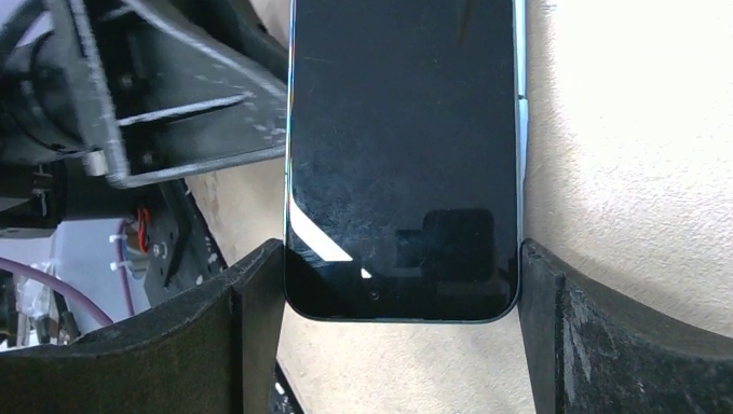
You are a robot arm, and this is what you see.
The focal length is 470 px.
<question>What depth would a depth sensor at the camera report for the point at <287, 356>? No need to be exact.</question>
<answer>28 centimetres</answer>
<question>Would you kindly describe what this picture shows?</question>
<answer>A gripper with two black fingers holds a dark, glossy phone above a pale, speckled surface, with black mechanical parts and some cables at the left.</answer>
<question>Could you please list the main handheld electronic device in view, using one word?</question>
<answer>Phone</answer>
<question>Estimate the distance between the camera and the point at <296, 120>. No need to be exact.</question>
<answer>15 centimetres</answer>
<question>Tell me how far into the scene the phone seen at <402, 128> sits, measured from the camera. No need to be exact.</question>
<answer>14 centimetres</answer>
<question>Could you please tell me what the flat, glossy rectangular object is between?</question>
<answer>Two black gripper fingers</answer>
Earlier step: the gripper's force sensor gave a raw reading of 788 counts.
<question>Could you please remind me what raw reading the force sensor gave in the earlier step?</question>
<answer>788 counts</answer>
